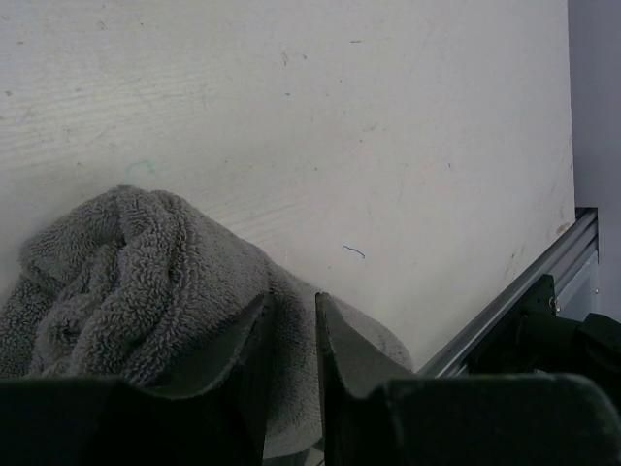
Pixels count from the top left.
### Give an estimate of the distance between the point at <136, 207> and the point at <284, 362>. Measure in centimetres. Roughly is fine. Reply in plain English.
Going straight from the point at <136, 207> to the point at <284, 362> covers 8cm.

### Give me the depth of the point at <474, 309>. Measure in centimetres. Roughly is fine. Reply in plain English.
The point at <474, 309> is at a depth of 39cm.

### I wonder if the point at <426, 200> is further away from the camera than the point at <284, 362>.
Yep.

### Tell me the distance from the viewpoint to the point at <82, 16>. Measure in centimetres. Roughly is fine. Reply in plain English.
In camera coordinates, the point at <82, 16> has a depth of 16cm.

